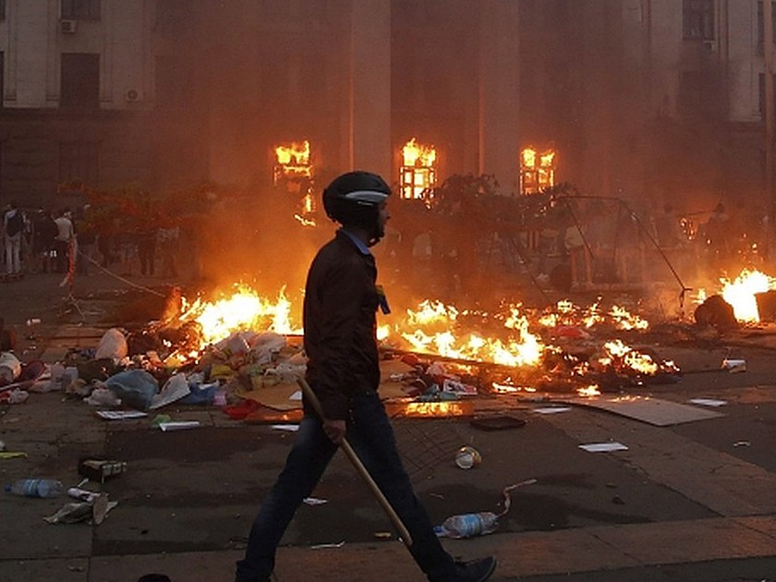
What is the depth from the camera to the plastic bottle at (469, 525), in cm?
467.6
